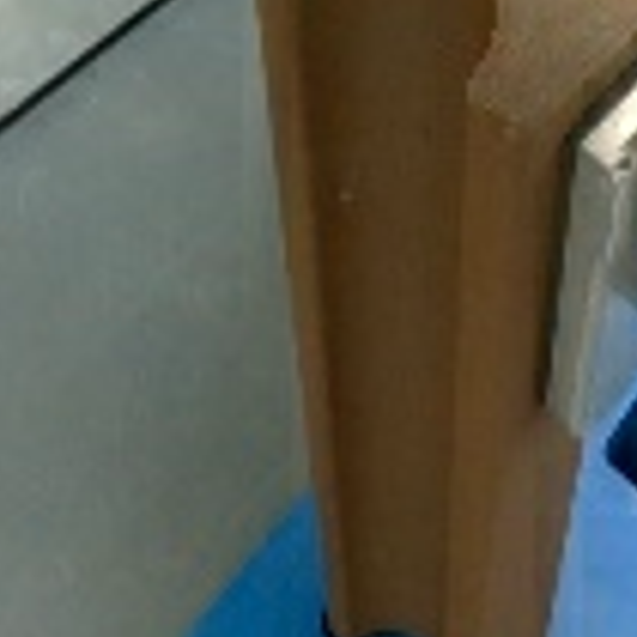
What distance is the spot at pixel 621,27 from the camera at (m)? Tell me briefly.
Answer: Depth: 0.110 m.
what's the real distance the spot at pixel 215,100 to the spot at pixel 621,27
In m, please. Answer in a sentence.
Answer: The distance is about 0.310 m.
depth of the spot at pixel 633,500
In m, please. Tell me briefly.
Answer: Maybe 0.248 m.
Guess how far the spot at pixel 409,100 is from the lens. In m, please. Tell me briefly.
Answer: Depth: 0.141 m.
